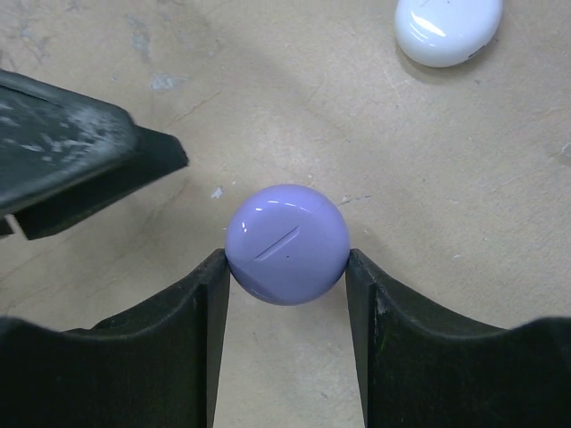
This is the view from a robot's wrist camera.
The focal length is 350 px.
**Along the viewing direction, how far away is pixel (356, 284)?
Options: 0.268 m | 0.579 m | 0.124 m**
0.124 m

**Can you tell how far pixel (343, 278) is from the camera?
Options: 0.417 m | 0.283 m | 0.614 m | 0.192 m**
0.192 m

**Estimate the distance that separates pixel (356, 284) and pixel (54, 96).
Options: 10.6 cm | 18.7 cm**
10.6 cm

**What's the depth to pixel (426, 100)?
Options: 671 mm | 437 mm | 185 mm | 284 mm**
185 mm

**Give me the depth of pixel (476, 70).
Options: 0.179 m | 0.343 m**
0.179 m

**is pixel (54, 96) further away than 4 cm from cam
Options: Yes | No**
Yes

